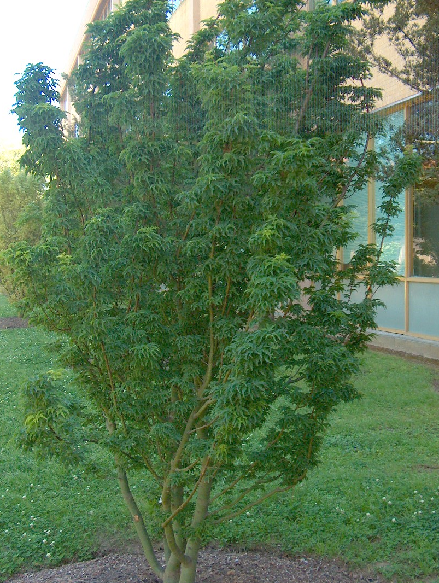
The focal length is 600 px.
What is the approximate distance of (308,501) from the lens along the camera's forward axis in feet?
16.2

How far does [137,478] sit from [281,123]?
149 inches

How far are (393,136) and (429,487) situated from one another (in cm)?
487

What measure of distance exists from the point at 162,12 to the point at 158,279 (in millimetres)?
1750

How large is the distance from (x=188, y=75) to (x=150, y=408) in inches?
73.4

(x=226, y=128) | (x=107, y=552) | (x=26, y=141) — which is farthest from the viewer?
(x=107, y=552)

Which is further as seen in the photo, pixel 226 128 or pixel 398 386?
pixel 398 386

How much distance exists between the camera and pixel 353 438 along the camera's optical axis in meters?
6.51

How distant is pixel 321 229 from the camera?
2.81m

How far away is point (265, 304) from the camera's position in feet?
8.14

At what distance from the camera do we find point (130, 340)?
2.99m

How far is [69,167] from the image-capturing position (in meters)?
3.21

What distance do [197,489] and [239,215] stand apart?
1.53 metres

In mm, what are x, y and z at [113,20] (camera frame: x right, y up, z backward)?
(-659, 1684, -3741)

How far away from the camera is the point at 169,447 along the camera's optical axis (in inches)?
133

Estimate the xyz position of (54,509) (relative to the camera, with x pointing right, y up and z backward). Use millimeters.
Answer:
(-1391, -1840, -5016)

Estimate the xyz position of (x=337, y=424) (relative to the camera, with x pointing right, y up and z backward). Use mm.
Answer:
(1390, -1567, -6989)

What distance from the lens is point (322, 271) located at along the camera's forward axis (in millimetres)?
2809

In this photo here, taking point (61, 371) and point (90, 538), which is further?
point (90, 538)

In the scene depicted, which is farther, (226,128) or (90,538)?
(90,538)

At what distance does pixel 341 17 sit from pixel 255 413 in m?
2.25

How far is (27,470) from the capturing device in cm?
597

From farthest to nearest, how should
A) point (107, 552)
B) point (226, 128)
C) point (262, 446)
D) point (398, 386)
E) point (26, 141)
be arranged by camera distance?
point (398, 386) → point (262, 446) → point (107, 552) → point (26, 141) → point (226, 128)
